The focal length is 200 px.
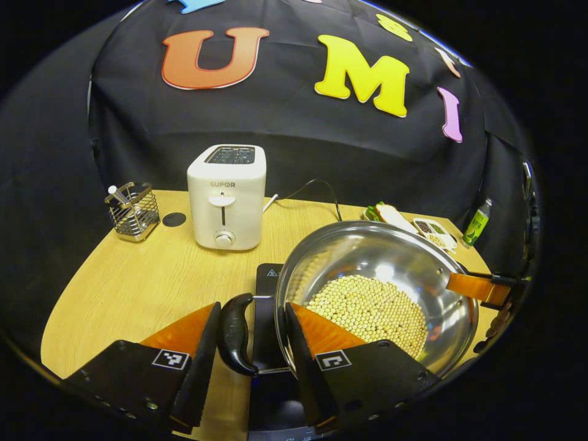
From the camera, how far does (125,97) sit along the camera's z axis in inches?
11.34

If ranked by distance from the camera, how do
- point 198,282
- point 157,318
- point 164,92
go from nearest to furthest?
1. point 157,318
2. point 198,282
3. point 164,92

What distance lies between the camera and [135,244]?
277mm

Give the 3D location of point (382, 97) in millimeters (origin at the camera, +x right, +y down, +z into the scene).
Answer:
(311, -440, 465)

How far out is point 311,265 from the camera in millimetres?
208

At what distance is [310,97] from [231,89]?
21.5cm

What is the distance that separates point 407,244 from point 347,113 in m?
0.457

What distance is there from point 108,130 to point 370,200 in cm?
92.4

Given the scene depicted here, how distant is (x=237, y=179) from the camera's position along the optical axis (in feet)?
0.815

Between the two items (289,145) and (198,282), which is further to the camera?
(289,145)

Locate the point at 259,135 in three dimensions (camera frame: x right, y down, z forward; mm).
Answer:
(-84, -261, 479)

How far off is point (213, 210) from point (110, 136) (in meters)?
0.525

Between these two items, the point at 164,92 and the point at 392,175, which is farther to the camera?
the point at 392,175

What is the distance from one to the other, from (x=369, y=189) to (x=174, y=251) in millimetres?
612

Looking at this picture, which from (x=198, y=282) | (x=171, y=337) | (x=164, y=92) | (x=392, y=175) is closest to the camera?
(x=171, y=337)

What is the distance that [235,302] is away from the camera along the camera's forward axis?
0.429 ft

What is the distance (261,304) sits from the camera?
19.9 cm

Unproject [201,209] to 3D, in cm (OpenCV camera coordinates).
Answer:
(-13.7, -2.0, 26.7)

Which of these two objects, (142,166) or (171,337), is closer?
(171,337)

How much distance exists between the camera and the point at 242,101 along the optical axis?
0.417 meters

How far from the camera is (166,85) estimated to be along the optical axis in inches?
12.80

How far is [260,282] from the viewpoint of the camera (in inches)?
8.89

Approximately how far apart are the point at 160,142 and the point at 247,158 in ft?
1.138
